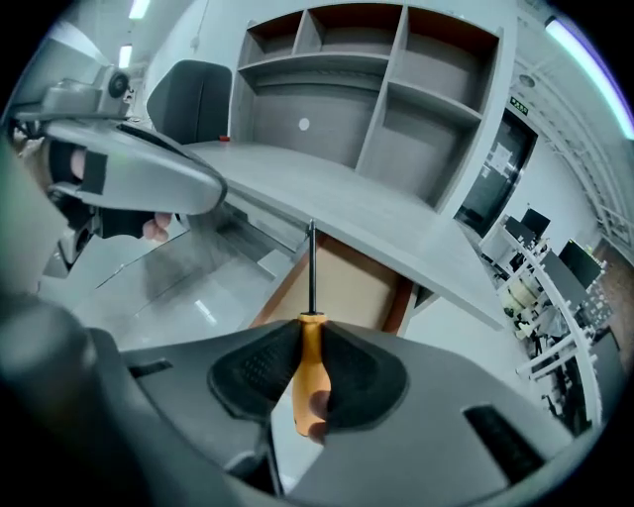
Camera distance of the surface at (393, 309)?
approximately 22.9 centimetres
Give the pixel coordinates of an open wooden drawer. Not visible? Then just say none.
(347, 287)
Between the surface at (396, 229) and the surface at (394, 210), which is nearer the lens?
the surface at (396, 229)
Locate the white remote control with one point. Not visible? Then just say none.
none
